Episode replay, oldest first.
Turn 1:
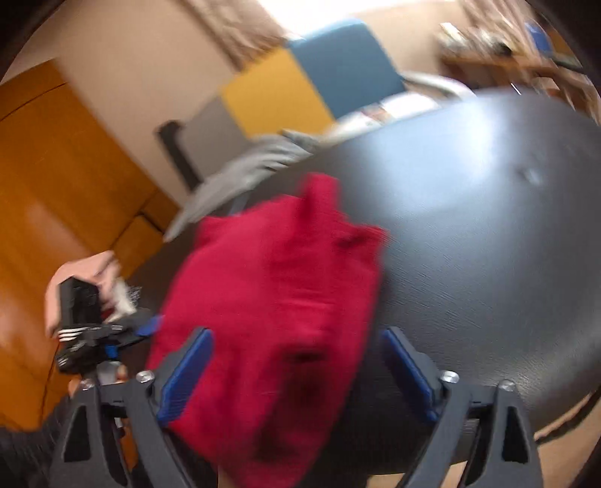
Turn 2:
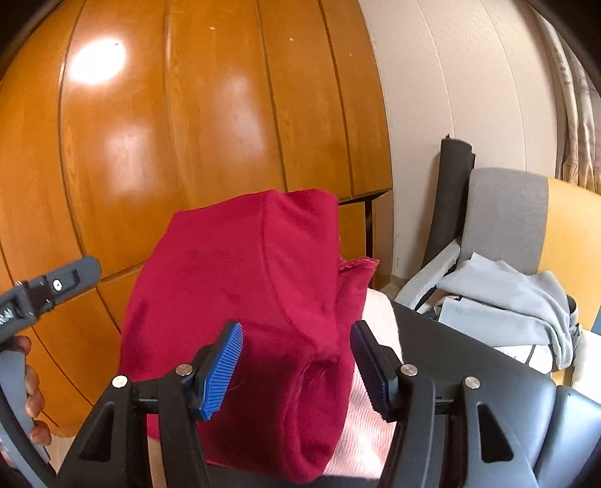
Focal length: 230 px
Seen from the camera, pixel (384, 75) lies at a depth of 84 cm.
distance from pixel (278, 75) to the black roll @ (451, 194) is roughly 83 cm
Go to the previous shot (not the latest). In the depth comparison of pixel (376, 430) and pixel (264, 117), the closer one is pixel (376, 430).
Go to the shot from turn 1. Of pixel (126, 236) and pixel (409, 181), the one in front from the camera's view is pixel (409, 181).
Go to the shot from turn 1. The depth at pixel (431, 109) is 34 cm.
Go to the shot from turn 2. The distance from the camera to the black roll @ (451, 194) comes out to 77 cm.
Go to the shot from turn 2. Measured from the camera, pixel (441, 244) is 86 cm away.
